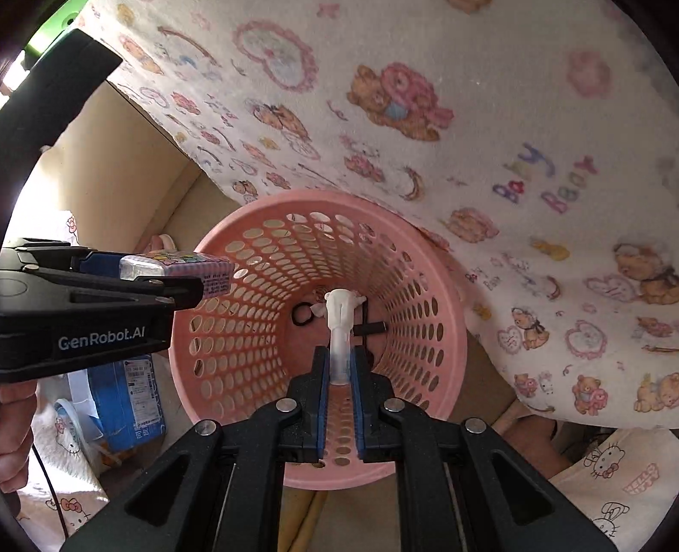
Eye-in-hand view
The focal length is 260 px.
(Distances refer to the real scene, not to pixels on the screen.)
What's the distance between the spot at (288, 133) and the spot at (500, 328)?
The distance is about 20.7 cm.

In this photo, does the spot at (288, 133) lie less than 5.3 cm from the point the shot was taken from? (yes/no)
no

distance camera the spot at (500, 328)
About 18.3 cm from the camera.

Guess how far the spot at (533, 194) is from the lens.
Maybe 6.2 cm.

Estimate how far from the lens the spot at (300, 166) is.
I'd estimate 17.3 cm.

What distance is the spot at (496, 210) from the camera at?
Maybe 8.5 cm.

